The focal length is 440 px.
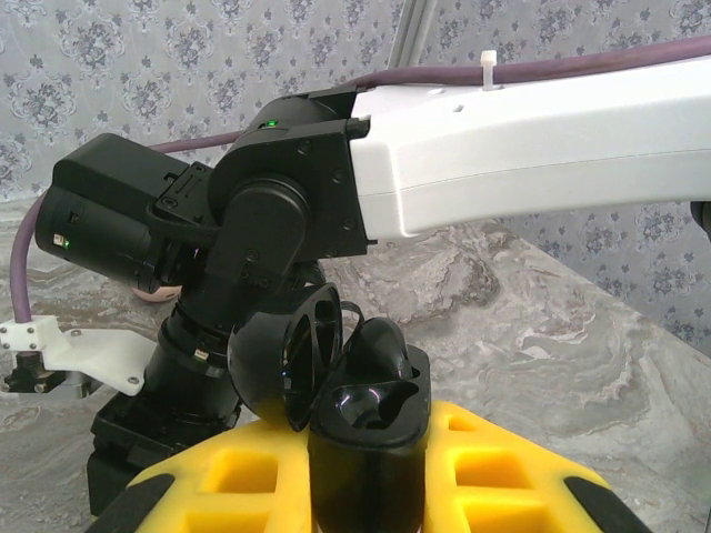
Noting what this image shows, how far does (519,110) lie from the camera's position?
15.4cm

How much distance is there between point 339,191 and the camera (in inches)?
6.62

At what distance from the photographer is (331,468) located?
0.06 m

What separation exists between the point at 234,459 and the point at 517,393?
44.5cm

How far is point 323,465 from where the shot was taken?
0.203ft

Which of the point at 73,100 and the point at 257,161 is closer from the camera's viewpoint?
the point at 257,161

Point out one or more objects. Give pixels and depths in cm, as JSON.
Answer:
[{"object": "black charging case", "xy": [368, 429], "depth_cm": 6.7}]

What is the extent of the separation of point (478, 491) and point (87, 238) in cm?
19.5

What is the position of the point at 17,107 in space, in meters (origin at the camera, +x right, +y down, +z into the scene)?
(-0.358, -0.170, 0.459)

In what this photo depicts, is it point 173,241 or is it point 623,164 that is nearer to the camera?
point 623,164

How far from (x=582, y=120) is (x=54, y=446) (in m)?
0.38

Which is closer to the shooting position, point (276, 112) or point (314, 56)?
point (276, 112)

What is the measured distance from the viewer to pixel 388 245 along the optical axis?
1.989 ft

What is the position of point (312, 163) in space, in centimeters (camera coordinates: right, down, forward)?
(-1.5, -3.9, 16.4)

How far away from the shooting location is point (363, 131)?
0.527ft

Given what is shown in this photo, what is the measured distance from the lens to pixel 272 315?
0.218 ft

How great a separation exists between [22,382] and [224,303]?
12.2 centimetres

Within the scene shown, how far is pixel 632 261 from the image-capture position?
0.67 metres
